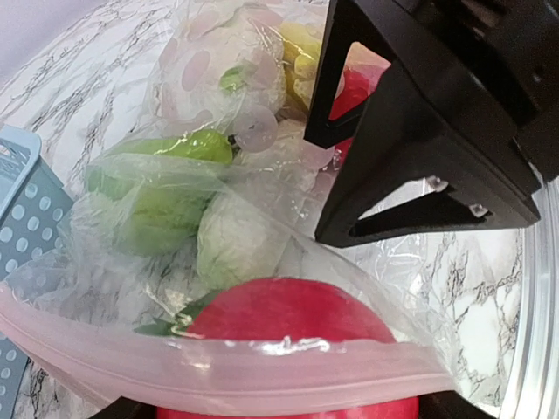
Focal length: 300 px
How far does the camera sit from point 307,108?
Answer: ~6.9 inches
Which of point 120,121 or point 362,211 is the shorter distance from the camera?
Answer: point 362,211
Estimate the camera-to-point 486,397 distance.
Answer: ~5.6 inches
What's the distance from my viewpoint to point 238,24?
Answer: ~6.2 inches
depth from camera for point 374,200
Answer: ~3.1 inches
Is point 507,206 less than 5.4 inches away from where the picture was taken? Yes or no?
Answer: yes
